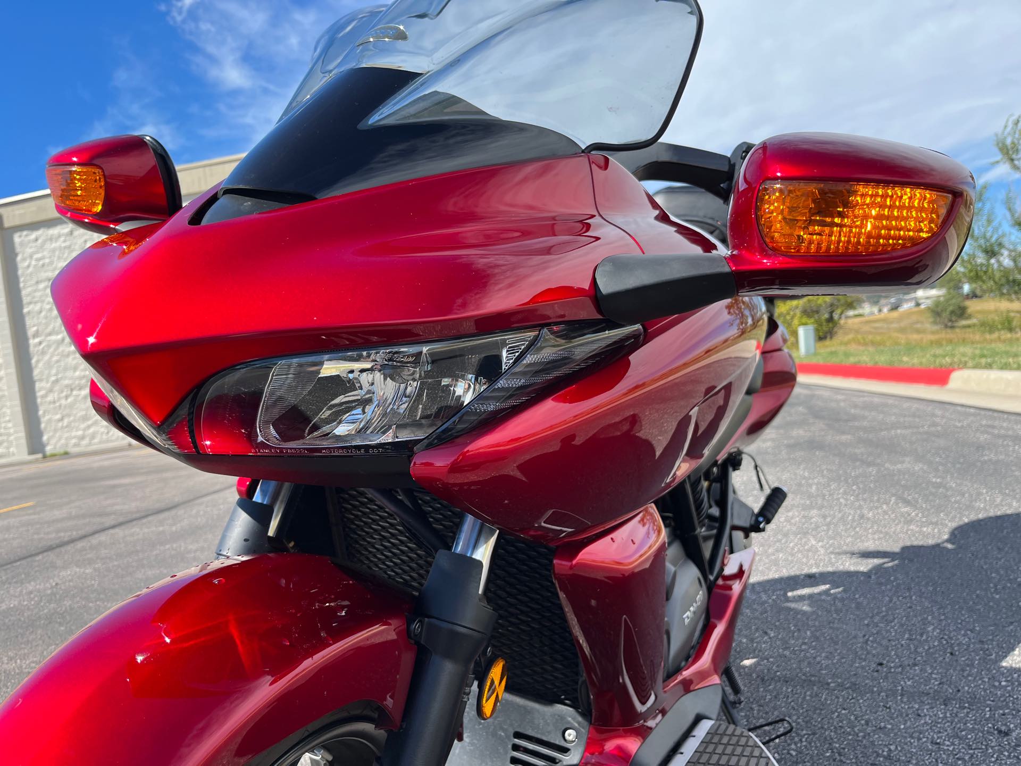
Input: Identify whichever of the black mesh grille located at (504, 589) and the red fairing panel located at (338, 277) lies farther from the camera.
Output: The black mesh grille
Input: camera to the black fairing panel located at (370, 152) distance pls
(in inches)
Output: Approximately 30.9 in
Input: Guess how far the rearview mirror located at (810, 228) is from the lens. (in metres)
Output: Approximately 0.688 m
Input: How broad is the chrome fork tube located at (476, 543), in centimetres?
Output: Approximately 4.2 cm
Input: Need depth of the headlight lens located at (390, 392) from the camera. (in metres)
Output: Approximately 0.719 m
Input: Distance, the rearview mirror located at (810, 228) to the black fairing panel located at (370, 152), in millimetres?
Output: Approximately 364 mm
